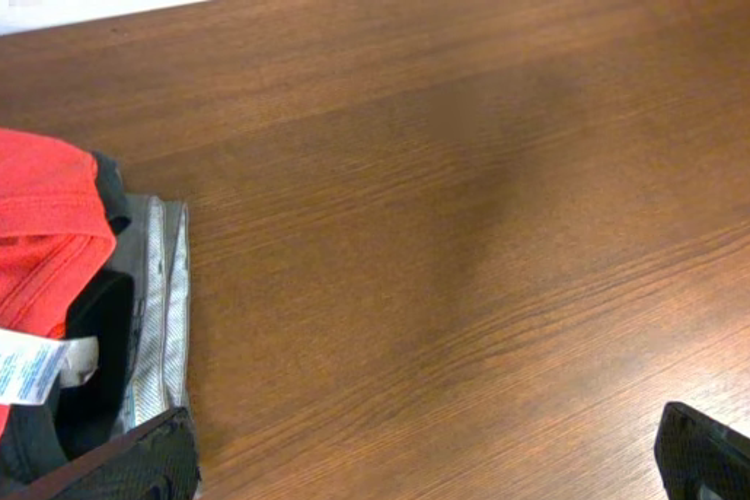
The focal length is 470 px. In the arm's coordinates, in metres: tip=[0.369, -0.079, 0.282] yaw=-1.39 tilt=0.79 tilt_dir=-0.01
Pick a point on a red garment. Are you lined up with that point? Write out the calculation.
Red garment: at (22, 248)
Going straight down, the gripper lands at: (358, 420)
Error right in the picture ≈ -0.190 m
Error up in the picture ≈ 0.086 m
Picture right, in the arm's axes = (cos(yaw), sin(yaw)) = (cos(-1.39), sin(-1.39)) = (0.180, -0.984)
Picture up, in the arm's axes = (-sin(yaw), cos(yaw)) = (0.984, 0.180)
Move = error right × picture right + error up × picture up = -0.190 × (0.180, -0.984) + 0.086 × (0.984, 0.180) = (0.050, 0.202) m
Target = tip + move = (0.369, -0.079) + (0.050, 0.202) = (0.419, 0.123) m
Length of the move = √(0.050² + 0.202²) = 0.208 m
Lined up (within 0.02 m)? 0.208 ≥ 0.02, so no
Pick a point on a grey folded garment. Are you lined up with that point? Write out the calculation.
Grey folded garment: at (160, 336)
Going straight down, the gripper lands at: (358, 420)
Error right in the picture ≈ -0.142 m
Error up in the picture ≈ 0.055 m
Picture right, in the arm's axes = (cos(yaw), sin(yaw)) = (cos(-1.39), sin(-1.39)) = (0.180, -0.984)
Picture up, in the arm's axes = (-sin(yaw), cos(yaw)) = (0.984, 0.180)
Move = error right × picture right + error up × picture up = -0.142 × (0.180, -0.984) + 0.055 × (0.984, 0.180) = (0.029, 0.150) m
Target = tip + move = (0.369, -0.079) + (0.029, 0.150) = (0.398, 0.071) m
Length of the move = √(0.029² + 0.150²) = 0.153 m
Lined up (within 0.02 m)? 0.153 ≥ 0.02, so no
